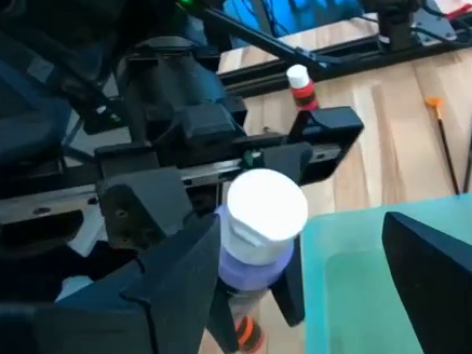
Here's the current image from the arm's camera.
If I'm looking through this camera, how far away is the teal tray located at (365, 287), in millimetres? Use a full sentence.

The range from the camera to the teal tray located at (365, 287) is 367 mm.

If I'm looking through this camera, how far away is the lavender paint bottle located at (257, 244), in millimetres? Use a full sentence.

The range from the camera to the lavender paint bottle located at (257, 244) is 113 mm.

Compute the up-down displacement of the teal tray located at (365, 287) from the gripper's pointing axis in the tool frame. (Unit: millimetres) Use a full sentence.

Aligning the fingers with the teal tray located at (365, 287), as seen in the wrist camera, takes a vertical move of 188 mm down.

